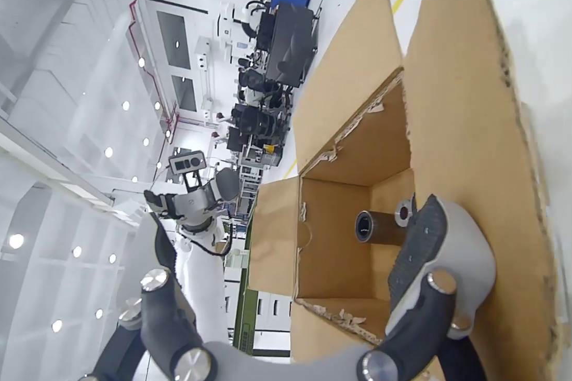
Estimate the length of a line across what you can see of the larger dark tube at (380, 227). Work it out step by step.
Physical size ~ 4.9 cm
Edges: (379, 243), (382, 212)
Size in the image = sqrt((382 - 379)**2 + (243 - 212)**2) = 31 px
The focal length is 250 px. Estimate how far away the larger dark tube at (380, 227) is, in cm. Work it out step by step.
Depth = focal length * physical size / size in the image = 250 * 4.9 / 31 = 39.5 cm
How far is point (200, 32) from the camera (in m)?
5.97
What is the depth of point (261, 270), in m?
0.51
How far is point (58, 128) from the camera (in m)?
4.07
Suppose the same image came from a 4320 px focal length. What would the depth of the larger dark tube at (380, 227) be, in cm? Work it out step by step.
Depth = focal length * physical size / size in the image = 4320 * 4.9 / 31 = 682.8 cm
